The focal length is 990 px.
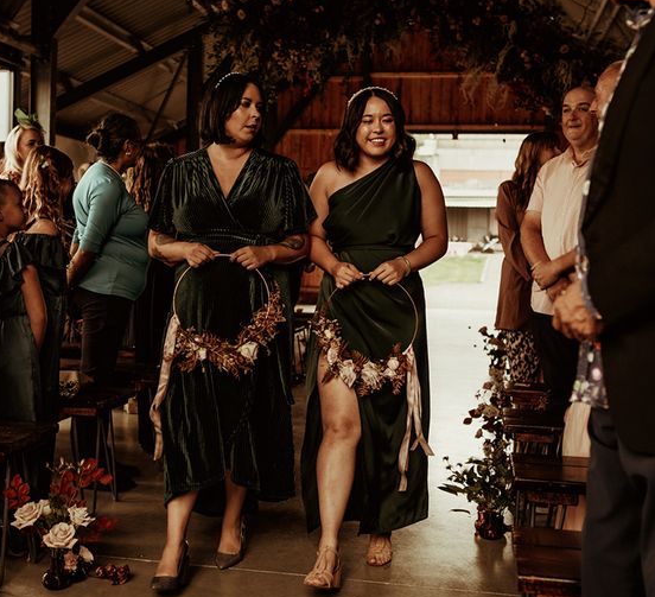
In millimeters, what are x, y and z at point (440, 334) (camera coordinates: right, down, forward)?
(1518, 476, 13324)

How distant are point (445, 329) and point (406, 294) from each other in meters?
10.6

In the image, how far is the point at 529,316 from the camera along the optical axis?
16.2 ft

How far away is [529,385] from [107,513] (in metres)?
1.97

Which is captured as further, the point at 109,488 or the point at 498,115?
the point at 498,115

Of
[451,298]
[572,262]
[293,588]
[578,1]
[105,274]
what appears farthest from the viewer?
[451,298]

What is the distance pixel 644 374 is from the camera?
155 cm

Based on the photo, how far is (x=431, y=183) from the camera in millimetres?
3711

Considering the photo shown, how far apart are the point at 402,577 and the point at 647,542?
7.02 ft

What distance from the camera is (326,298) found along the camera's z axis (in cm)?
369

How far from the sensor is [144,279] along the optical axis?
4.88 metres

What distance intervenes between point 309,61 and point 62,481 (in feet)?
10.00

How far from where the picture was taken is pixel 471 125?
15465 millimetres

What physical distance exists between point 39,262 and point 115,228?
1.03 metres

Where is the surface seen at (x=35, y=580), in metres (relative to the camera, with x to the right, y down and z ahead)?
(-1.02, 0.99, 3.44)

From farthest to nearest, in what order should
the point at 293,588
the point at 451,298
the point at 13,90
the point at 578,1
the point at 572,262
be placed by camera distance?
the point at 451,298
the point at 578,1
the point at 13,90
the point at 293,588
the point at 572,262

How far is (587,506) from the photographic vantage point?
1.78m

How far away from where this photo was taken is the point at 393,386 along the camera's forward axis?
367cm

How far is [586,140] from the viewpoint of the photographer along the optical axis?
12.2 feet

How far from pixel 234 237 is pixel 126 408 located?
3.81 metres

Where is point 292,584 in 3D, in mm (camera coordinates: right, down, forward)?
(-124, 1007, 3503)

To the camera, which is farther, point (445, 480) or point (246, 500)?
point (445, 480)

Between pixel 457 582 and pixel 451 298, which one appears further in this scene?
pixel 451 298
